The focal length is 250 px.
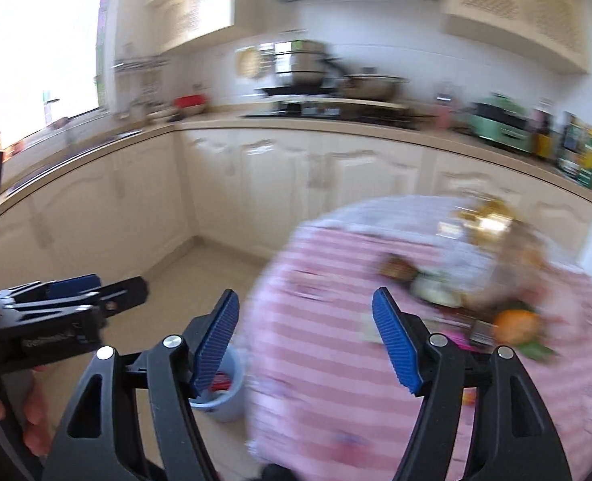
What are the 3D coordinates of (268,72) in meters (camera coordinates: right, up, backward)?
(-0.184, 1.063, -1.311)

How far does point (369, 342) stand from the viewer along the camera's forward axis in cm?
19.6

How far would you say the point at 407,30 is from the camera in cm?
83.5

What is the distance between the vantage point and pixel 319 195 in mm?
963

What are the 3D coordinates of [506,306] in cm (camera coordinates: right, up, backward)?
(21.1, -7.0, -17.6)

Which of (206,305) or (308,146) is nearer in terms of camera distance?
(308,146)

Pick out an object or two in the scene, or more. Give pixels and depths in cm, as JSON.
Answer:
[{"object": "trash", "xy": [433, 290], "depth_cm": 21.7}, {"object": "beige counter", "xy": [385, 136], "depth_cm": 72.2}, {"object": "round tabletop", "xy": [324, 343], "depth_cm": 19.8}]

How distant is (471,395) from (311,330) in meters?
0.153

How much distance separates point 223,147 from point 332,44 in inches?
33.50

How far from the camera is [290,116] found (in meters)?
0.887

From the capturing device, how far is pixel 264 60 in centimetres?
125.1

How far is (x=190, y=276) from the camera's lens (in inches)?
51.63

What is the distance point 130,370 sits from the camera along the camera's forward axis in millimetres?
61

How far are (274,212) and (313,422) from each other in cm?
101.4

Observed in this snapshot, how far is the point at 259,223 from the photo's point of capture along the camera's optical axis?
1.195 m

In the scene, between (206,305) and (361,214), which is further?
(206,305)

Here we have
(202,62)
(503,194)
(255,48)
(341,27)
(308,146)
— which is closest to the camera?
(503,194)

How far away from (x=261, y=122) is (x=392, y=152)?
517mm
